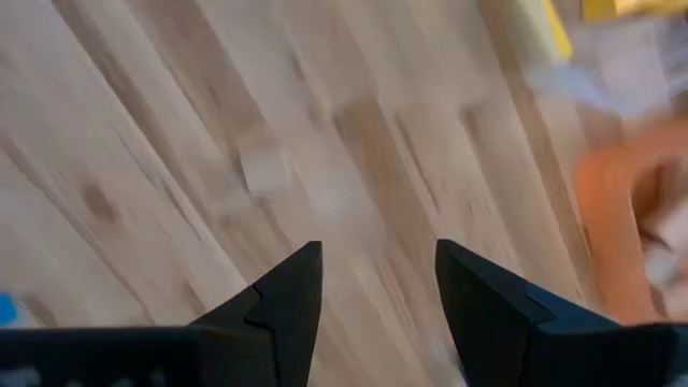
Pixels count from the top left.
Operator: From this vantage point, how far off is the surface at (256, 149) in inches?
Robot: Roughly 10.8 in.
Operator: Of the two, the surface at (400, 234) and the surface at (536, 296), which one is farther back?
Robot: The surface at (400, 234) is the farther one.
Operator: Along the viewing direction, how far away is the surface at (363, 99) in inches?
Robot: 10.6 in.
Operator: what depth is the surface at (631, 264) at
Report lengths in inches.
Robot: It's roughly 10.2 in from the lens.
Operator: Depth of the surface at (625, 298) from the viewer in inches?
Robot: 11.4 in or so.
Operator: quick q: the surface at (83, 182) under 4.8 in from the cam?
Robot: no
